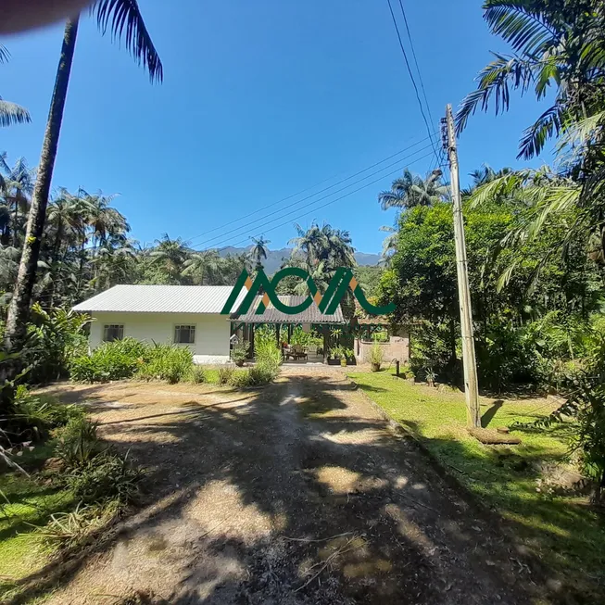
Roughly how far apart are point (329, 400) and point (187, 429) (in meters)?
4.08

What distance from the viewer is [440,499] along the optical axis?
379cm

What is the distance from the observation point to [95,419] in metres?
7.07

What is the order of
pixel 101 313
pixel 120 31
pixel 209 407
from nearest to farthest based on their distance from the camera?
pixel 120 31 < pixel 209 407 < pixel 101 313

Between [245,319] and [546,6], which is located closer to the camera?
[546,6]

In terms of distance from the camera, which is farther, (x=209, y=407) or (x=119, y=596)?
(x=209, y=407)

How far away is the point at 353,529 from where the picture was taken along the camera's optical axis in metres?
3.22

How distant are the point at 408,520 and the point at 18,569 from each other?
141 inches

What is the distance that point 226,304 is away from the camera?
17.1 m

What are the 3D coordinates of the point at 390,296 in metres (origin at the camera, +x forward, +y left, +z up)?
(11.29, -3.12, 0.23)

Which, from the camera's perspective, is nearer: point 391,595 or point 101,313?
point 391,595

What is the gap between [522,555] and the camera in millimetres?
2828

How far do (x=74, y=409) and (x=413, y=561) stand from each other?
6.96 meters

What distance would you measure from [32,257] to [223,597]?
6061mm

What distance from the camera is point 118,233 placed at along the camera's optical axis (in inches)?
1252

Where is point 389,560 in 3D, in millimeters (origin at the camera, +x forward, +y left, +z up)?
(2785, -761, -2251)

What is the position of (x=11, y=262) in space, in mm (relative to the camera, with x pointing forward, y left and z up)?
(22000, 20085, 2750)

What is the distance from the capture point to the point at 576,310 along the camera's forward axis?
31.4ft

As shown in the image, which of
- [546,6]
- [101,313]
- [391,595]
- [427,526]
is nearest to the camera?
[391,595]

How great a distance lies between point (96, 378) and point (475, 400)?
12772 mm

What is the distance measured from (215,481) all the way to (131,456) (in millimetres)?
1637

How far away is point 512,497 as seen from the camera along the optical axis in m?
3.80

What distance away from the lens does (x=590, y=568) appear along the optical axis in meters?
2.66
